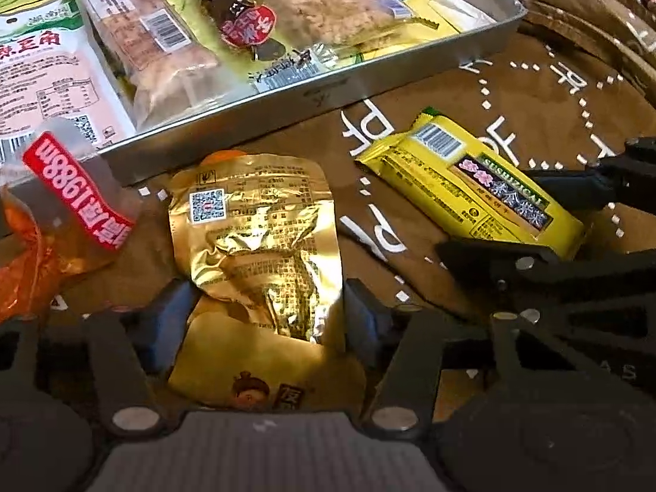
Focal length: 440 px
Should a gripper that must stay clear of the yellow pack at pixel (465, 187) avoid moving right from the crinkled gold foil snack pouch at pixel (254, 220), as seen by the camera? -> yes
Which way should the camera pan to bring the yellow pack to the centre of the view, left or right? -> right
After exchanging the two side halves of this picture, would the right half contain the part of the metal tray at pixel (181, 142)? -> yes
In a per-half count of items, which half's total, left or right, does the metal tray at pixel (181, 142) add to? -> left
